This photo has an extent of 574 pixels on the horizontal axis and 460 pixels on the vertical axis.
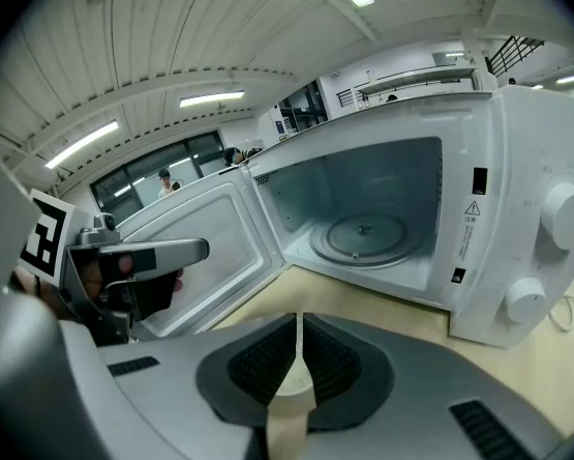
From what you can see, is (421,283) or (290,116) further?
(290,116)

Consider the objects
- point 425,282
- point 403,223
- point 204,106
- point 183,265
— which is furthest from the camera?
point 204,106

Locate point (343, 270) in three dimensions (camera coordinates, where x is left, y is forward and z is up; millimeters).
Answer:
(-97, 253, -70)

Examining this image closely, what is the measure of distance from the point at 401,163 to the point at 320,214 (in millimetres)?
256

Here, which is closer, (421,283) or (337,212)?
(421,283)

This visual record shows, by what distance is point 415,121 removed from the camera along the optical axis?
89mm

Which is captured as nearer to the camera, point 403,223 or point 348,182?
point 403,223

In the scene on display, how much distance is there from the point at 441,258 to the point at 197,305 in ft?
1.304

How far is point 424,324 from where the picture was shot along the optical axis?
0.151 metres

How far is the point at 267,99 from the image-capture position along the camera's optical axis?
3.628 meters

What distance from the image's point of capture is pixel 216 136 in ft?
13.405

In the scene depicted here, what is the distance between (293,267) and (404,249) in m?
0.252

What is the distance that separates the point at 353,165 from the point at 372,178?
67 mm

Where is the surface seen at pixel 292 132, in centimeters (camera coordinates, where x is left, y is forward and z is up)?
(-13.2, 478.3, 325.2)

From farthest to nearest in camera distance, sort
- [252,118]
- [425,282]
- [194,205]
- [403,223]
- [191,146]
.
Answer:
1. [252,118]
2. [191,146]
3. [403,223]
4. [194,205]
5. [425,282]

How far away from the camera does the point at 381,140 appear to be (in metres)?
0.117

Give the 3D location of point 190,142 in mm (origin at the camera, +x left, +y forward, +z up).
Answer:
(2663, 3720, 2414)

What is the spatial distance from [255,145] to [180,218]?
477.6 cm

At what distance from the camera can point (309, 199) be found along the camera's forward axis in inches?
17.11

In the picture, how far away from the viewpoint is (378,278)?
0.208m

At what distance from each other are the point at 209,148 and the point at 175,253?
16.466 feet

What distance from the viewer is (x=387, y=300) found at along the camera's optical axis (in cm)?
21.1

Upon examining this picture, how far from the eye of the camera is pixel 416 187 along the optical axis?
0.301 meters
